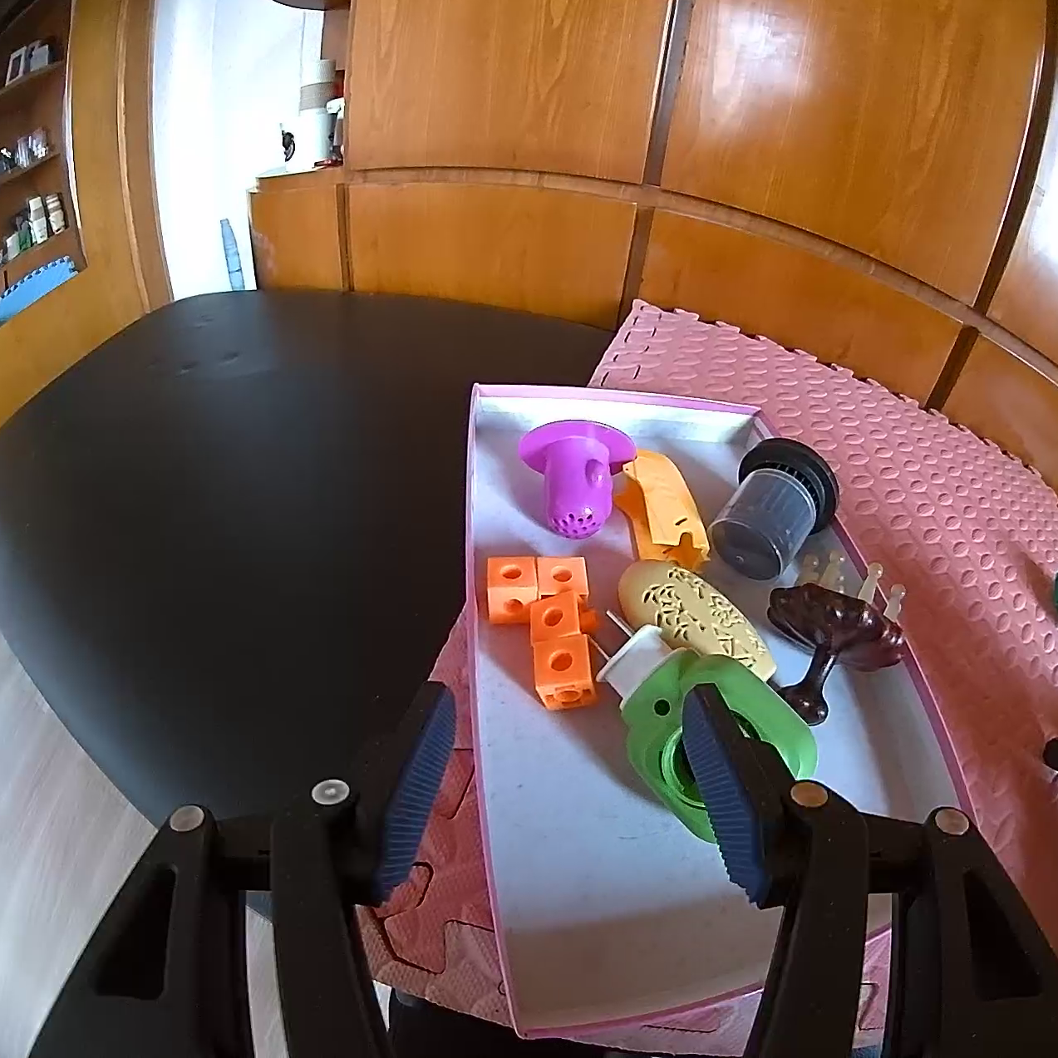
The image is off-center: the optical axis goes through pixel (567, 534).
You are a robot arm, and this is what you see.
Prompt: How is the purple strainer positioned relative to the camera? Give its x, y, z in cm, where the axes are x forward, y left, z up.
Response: [23.1, -0.4, 3.5]

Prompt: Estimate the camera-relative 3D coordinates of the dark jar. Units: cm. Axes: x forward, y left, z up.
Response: [22.0, -9.5, 2.3]

